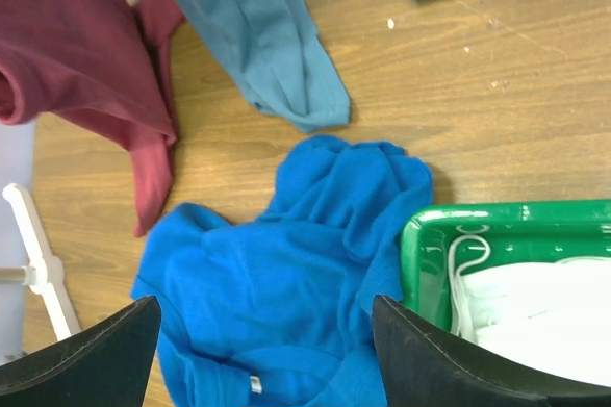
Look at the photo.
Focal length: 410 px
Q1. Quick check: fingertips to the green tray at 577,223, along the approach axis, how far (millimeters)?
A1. 51 millimeters

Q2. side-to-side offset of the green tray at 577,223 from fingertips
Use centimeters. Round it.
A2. 15 centimeters right

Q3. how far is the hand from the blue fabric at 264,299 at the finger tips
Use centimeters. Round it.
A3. 18 centimeters

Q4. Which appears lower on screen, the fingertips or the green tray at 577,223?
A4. the fingertips

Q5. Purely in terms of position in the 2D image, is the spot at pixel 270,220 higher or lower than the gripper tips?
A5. higher

